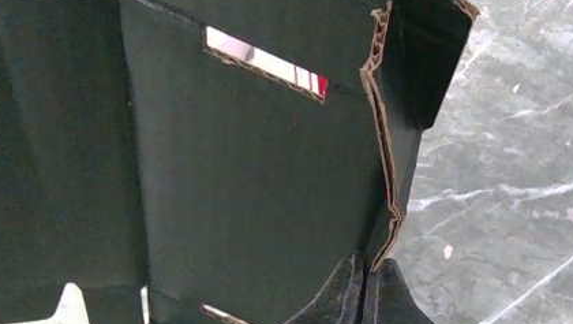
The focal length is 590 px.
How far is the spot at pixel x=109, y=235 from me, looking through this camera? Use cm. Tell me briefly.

Measured from the camera, the spot at pixel x=109, y=235 is 20.9 cm away.

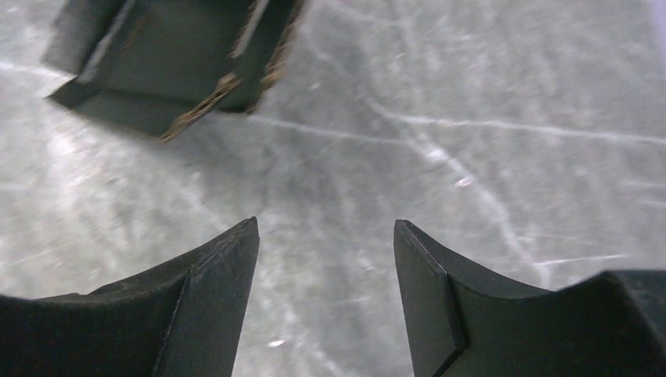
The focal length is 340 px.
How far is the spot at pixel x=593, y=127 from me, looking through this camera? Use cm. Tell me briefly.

Measured from the camera, the spot at pixel x=593, y=127 is 31.4 cm away.

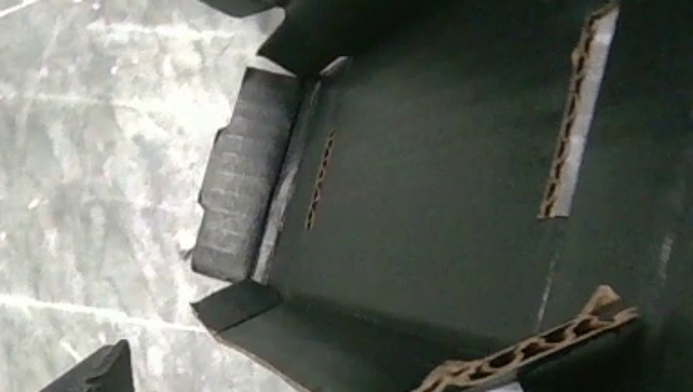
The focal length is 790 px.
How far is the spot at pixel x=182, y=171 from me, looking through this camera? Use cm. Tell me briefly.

Measured from the camera, the spot at pixel x=182, y=171 is 27.3 cm away.

